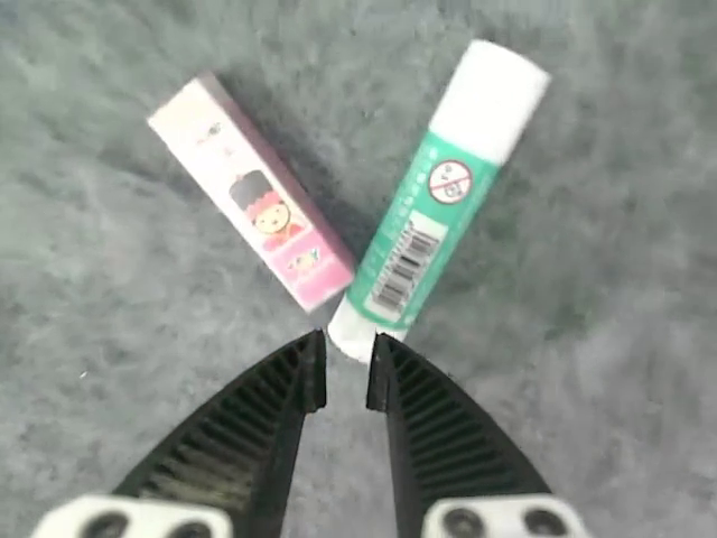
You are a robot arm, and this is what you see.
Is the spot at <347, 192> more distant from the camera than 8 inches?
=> no
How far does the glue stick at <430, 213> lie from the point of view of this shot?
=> 4.7 inches
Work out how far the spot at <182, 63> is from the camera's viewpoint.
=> 4.8 inches
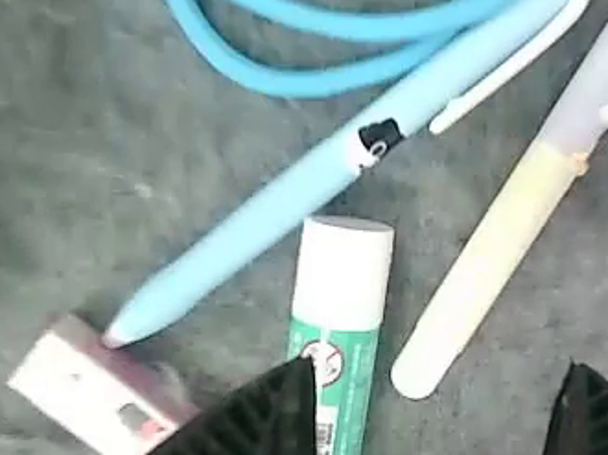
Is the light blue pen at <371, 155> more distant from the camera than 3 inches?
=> yes
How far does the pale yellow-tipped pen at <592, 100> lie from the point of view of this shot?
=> 7.3 inches
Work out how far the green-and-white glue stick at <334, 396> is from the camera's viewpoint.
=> 7.3 inches
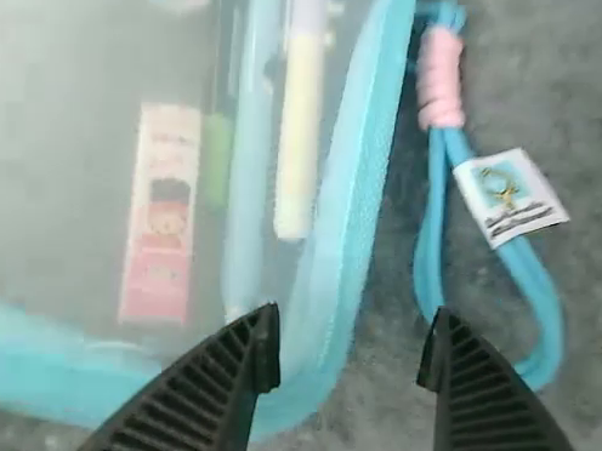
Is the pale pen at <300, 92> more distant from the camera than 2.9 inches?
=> yes
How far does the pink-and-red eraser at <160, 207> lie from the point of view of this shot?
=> 7.1 inches
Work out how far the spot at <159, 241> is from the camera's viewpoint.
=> 7.0 inches
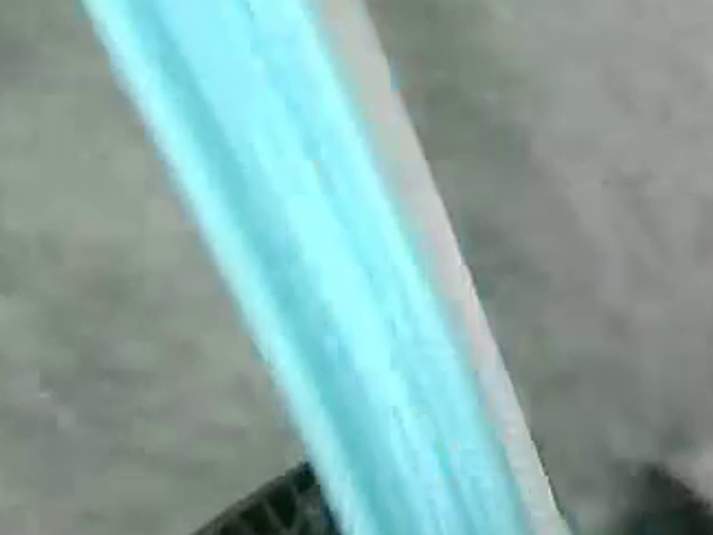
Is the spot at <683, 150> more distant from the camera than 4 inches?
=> yes
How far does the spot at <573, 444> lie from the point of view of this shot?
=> 8.9 inches
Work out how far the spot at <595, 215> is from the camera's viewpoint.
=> 9.1 inches
